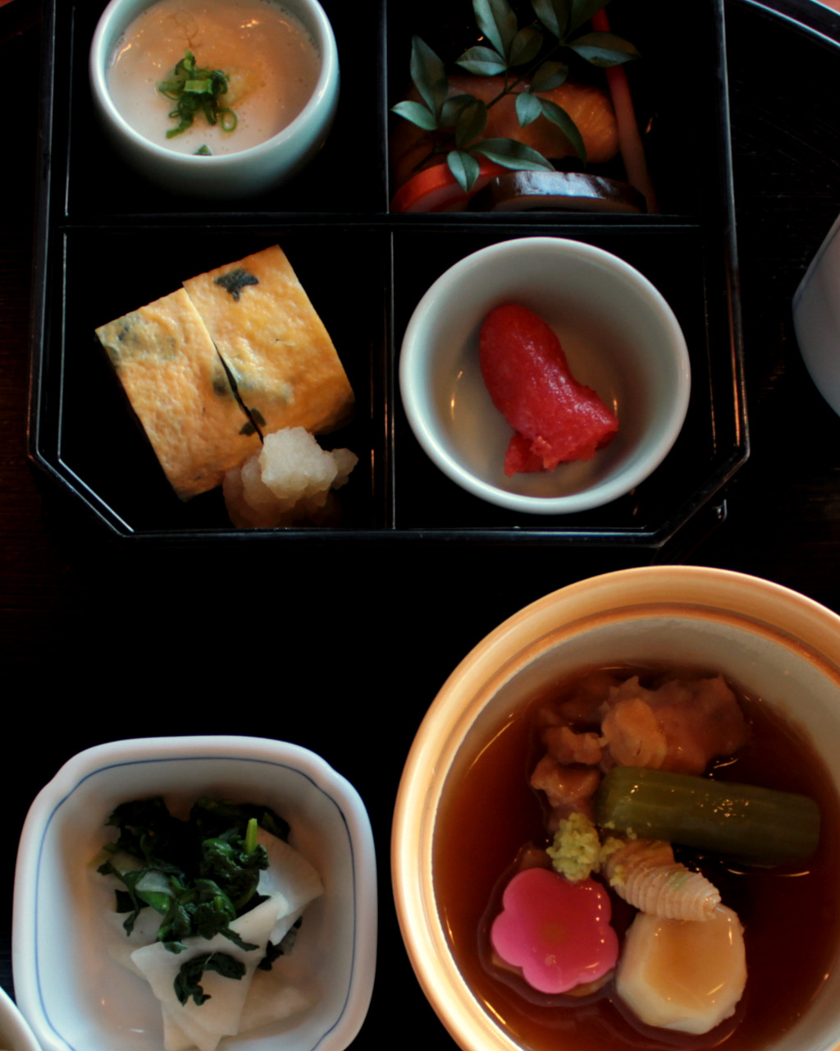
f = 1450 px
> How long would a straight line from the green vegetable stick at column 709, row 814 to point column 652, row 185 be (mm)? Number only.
193
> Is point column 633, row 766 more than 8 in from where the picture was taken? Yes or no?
yes
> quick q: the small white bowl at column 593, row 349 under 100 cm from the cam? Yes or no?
yes
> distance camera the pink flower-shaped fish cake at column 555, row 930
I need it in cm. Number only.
34.1
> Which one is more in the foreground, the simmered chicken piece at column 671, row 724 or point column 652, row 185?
simmered chicken piece at column 671, row 724
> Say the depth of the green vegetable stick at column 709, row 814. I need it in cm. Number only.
34.7
